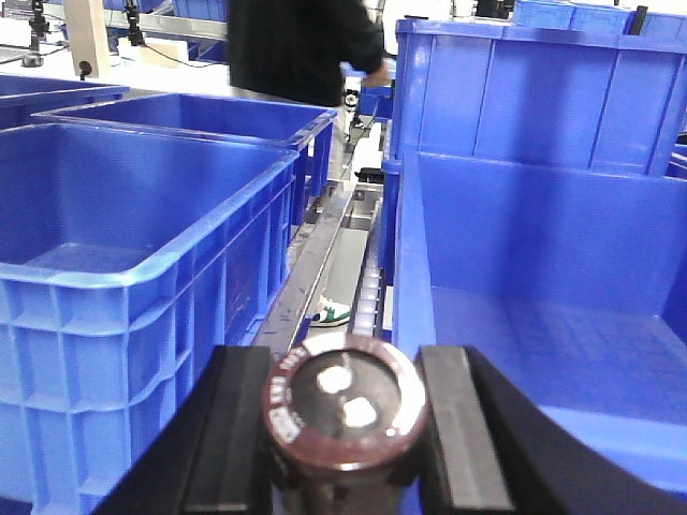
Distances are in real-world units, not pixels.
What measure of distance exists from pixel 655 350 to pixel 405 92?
15.08 inches

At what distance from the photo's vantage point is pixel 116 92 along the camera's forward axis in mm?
1033

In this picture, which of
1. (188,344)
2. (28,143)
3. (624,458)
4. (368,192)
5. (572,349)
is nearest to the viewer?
(624,458)

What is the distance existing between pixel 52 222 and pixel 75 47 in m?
1.234

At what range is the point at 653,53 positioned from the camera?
1.841 feet

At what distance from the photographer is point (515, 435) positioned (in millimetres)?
78

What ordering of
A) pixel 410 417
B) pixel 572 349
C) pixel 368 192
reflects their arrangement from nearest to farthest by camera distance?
pixel 410 417, pixel 572 349, pixel 368 192

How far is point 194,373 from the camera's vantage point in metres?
0.367

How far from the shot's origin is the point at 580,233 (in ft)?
1.966

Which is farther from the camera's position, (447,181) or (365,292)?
(365,292)

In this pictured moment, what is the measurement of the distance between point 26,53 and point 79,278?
1.999 m

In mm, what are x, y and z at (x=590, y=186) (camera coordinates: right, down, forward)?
(269, -58, 583)

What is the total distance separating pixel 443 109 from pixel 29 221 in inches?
19.53

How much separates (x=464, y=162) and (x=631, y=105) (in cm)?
18.7

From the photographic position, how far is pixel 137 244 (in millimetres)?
695

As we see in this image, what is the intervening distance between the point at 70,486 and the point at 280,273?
341 mm

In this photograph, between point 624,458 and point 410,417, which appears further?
point 624,458

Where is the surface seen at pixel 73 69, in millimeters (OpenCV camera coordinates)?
(-881, -557, 1753)

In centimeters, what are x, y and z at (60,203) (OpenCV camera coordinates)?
(-35.2, -4.5, 66.7)

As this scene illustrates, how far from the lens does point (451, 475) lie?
0.257ft

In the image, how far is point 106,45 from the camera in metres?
1.707

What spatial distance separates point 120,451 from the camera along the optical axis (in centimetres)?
29.9

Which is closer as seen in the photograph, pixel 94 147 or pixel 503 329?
pixel 503 329
